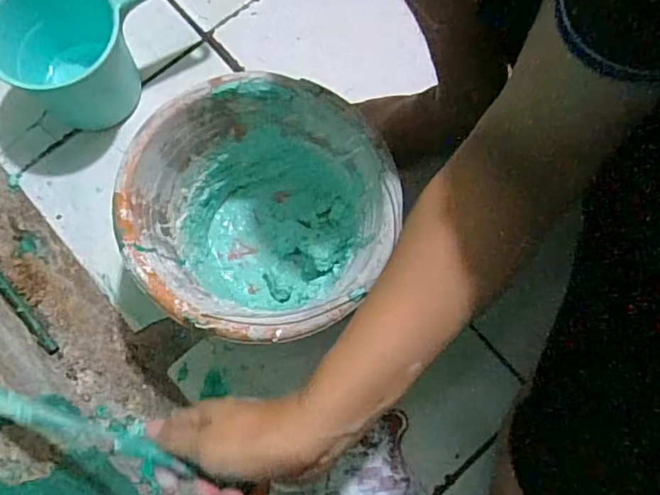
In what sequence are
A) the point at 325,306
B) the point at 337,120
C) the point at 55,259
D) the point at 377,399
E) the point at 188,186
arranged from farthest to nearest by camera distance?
1. the point at 55,259
2. the point at 188,186
3. the point at 337,120
4. the point at 325,306
5. the point at 377,399

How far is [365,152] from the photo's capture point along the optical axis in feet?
1.719

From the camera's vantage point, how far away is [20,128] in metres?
0.692

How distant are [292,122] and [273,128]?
0.99 inches

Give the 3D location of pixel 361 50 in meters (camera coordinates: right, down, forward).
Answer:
(0.043, -0.268, 0.754)

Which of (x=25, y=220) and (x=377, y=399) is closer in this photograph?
(x=377, y=399)

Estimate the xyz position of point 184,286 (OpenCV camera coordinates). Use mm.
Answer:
(-136, 36, 518)

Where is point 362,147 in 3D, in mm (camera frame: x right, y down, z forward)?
(31, -95, 527)

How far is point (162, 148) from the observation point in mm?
538

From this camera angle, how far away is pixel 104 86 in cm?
67.6

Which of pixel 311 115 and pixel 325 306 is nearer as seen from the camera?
pixel 325 306

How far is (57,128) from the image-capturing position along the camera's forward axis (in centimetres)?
68.3

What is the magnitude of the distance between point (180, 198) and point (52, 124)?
0.227 m

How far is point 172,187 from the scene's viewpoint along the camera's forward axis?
1.865 feet

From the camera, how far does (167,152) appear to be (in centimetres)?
54.6

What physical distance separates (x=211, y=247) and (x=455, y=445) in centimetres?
35.9

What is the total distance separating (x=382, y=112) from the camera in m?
0.667

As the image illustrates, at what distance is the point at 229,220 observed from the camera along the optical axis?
671 mm

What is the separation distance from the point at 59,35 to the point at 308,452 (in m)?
0.545

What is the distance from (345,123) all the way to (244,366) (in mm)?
299

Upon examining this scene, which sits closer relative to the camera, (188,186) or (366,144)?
(366,144)

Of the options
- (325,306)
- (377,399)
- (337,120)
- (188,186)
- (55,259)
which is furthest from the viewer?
(55,259)

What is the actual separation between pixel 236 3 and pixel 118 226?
0.427m
